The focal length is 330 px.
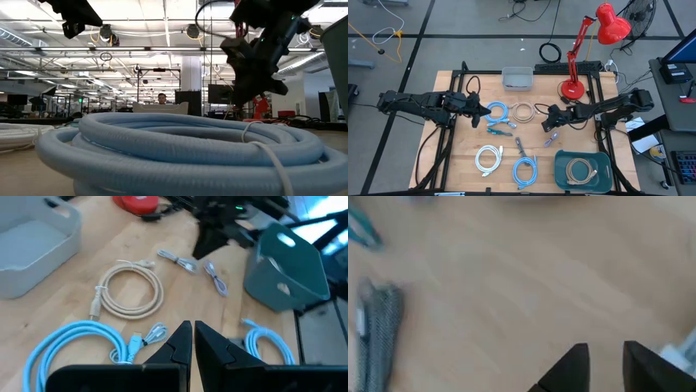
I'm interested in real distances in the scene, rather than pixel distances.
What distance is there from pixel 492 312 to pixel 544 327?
0.038 m

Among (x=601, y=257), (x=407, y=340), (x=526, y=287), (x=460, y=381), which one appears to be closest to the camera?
(x=601, y=257)

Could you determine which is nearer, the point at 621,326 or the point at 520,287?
the point at 621,326

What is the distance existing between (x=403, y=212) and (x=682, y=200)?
0.197m

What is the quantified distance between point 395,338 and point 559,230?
0.482 ft

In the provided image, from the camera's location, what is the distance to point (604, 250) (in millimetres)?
172

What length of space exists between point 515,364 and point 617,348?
6.4 cm

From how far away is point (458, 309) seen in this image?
0.740ft

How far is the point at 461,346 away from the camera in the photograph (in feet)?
0.731

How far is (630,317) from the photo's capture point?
0.163 meters

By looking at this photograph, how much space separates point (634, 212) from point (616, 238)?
0.052 ft

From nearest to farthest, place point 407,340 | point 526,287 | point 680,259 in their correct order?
point 680,259 → point 526,287 → point 407,340

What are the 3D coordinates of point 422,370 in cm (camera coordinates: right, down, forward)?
(-6.8, 5.3, 24.1)

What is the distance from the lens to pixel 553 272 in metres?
0.188

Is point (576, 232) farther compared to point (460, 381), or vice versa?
point (460, 381)

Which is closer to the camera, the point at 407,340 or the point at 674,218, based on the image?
the point at 674,218

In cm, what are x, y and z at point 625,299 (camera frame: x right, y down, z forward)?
(5.4, 0.3, 16.5)

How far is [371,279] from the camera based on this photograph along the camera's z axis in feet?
0.901

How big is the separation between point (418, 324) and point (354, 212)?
10.4cm

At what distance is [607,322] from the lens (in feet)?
0.556

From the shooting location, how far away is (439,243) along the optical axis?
238 mm

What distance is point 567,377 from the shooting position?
2.98 inches

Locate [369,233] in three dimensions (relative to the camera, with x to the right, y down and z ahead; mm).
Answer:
(-113, -46, 268)
